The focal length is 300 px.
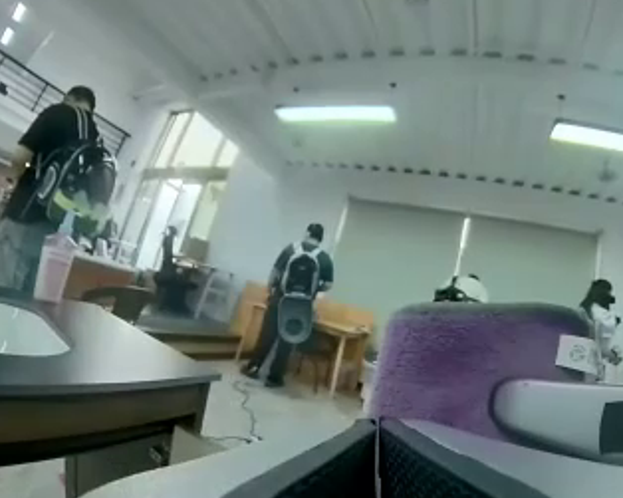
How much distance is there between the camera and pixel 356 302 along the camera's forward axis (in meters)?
4.057

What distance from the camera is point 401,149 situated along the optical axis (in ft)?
11.510

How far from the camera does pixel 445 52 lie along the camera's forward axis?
195.7 cm

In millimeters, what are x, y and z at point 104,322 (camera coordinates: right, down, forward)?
(-439, 144, 578)

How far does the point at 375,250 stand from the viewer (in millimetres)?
4121

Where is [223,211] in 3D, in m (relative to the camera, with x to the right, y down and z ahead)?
(-1.508, -0.647, 5.165)

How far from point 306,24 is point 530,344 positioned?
2777 millimetres

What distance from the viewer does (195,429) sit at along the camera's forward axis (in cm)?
43.4

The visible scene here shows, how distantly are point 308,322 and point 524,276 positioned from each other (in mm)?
2720

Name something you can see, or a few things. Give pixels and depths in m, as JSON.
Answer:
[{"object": "cloth", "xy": [467, 362], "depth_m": 0.121}]

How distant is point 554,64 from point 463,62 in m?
0.691

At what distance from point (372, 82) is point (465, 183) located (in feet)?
6.427

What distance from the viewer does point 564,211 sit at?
9.706ft

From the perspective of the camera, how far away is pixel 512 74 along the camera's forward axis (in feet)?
5.714

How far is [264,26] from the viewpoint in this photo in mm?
2307

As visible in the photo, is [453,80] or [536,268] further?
[536,268]

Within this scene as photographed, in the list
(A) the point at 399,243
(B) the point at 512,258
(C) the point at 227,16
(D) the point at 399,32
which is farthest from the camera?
(A) the point at 399,243

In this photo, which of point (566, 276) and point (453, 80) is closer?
point (453, 80)
